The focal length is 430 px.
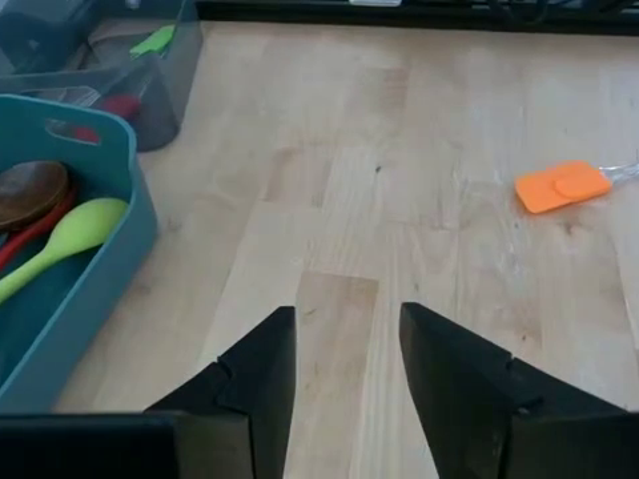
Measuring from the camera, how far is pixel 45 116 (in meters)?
0.271

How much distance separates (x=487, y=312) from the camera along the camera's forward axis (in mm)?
252

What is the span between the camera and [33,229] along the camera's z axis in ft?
0.892

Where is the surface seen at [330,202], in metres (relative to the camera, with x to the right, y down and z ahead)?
(0.008, -0.026, 0.306)

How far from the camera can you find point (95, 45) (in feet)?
1.438

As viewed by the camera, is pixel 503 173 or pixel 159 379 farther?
pixel 503 173

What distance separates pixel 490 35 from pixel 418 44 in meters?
0.067

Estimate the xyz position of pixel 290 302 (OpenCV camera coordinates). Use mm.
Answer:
(-18, 39, 264)

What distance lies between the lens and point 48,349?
8.31 inches

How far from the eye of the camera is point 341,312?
0.846ft

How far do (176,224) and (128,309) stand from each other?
69 millimetres

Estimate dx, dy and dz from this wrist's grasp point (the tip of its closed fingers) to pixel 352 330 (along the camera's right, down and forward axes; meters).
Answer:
(0.012, 0.033, 0.141)

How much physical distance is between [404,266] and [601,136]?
0.188m

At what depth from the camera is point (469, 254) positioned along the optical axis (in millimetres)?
275

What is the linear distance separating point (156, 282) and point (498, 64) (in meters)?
0.333

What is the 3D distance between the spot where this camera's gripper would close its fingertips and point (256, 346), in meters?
0.035

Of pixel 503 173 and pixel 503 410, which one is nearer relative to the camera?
pixel 503 410

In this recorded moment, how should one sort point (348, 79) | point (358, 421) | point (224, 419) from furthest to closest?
point (348, 79) > point (358, 421) > point (224, 419)

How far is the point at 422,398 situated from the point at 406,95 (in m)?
0.318

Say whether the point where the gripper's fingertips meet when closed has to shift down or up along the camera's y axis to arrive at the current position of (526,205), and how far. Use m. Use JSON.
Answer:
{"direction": "up", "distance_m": 0.043}

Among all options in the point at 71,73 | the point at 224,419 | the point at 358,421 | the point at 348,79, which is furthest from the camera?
the point at 348,79

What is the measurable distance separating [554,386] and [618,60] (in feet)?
1.350

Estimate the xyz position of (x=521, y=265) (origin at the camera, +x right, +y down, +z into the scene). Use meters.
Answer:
(0.123, 0.016, 0.268)

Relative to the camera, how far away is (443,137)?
33.4 cm

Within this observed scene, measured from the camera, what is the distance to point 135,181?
0.810 ft

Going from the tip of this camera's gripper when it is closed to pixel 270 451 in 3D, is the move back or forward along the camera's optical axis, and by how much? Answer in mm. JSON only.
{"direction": "back", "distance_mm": 38}

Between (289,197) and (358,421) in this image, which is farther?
(289,197)
